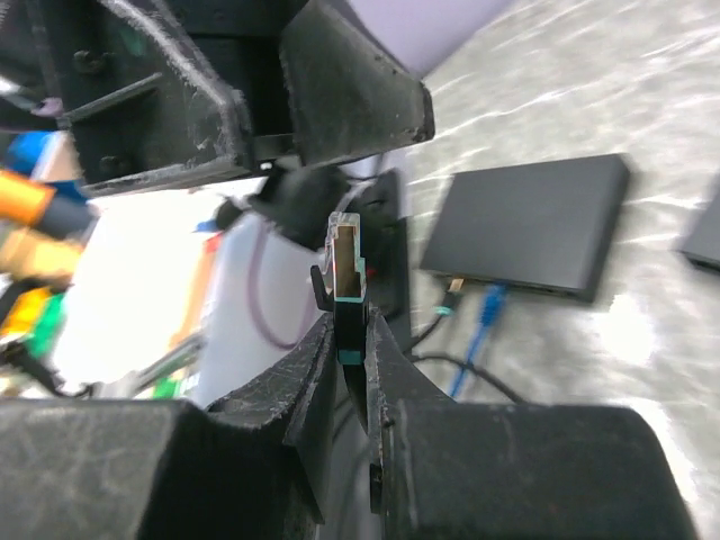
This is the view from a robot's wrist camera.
I want to know how far point (451, 280) is from the camera. Answer in mm. Leave out the unit.
=> 390
I want to know how far point (96, 218) is from the camera. Answer in mm. Leave out the unit.
=> 2337
I want to know how far point (471, 206) is from the camera. Answer in mm. Leave out the unit.
=> 381
I want to know how far point (408, 59) is from the camera. Answer in mm. Leave out the unit.
=> 631
I want to know how far point (277, 327) is from the camera. Answer in mm. Leave out the unit.
=> 609
I want to know how far point (704, 91) is from the camera. Answer in mm. Leave out the unit.
=> 294
Point (277, 327) and point (704, 91): distance in mm? Leave out the unit.
=> 513
